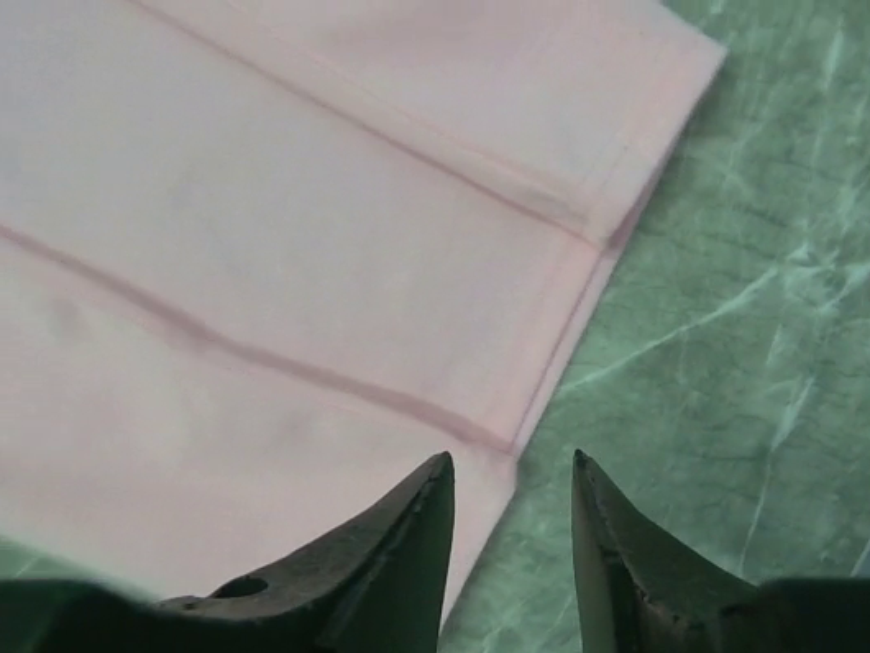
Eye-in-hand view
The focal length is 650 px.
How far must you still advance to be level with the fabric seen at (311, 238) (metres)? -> The fingertips would draw level with the fabric seen at (311, 238) after a forward move of 0.104 metres.
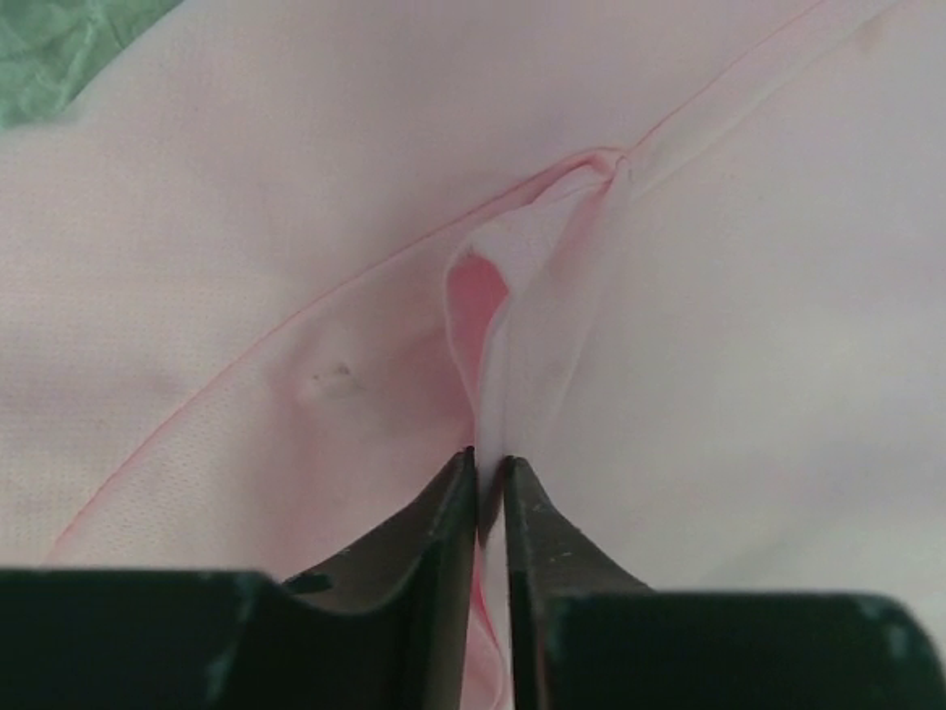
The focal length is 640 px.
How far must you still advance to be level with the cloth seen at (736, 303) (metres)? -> The fingertips would draw level with the cloth seen at (736, 303) after a forward move of 0.056 metres.
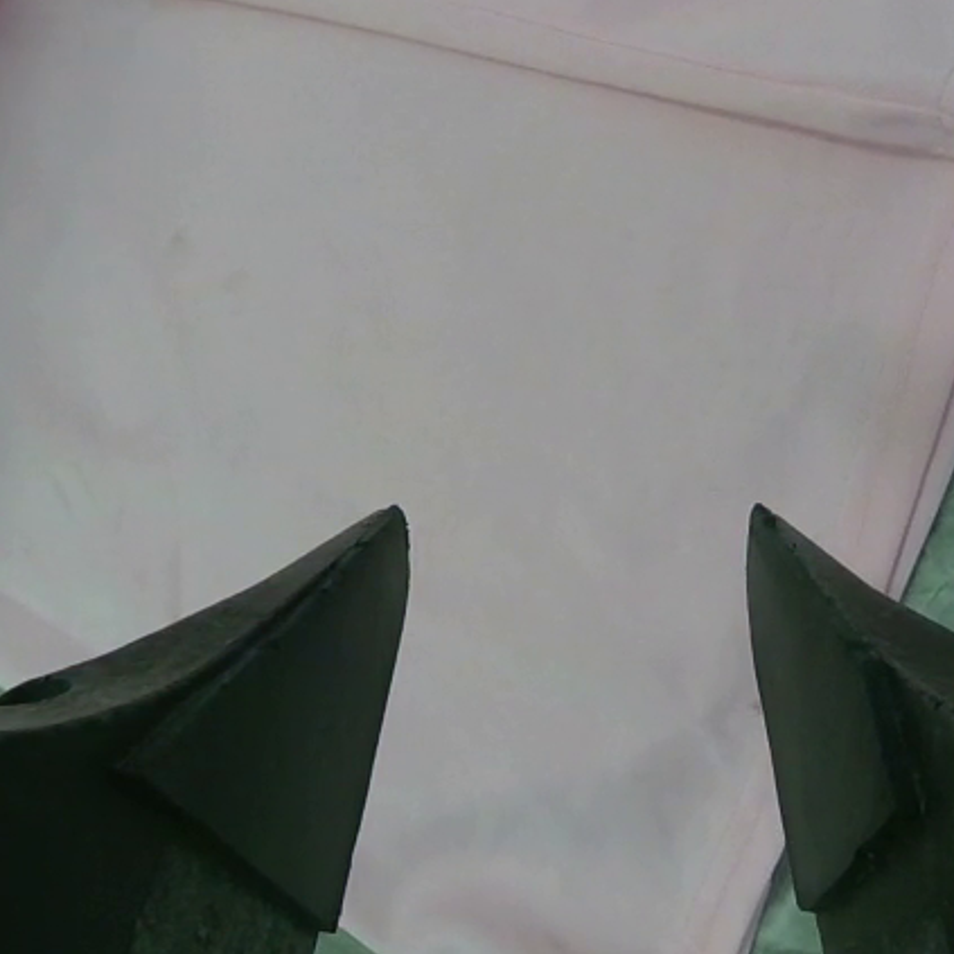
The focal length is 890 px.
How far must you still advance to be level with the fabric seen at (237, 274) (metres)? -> The fingertips would draw level with the fabric seen at (237, 274) after a forward move of 0.148 metres.
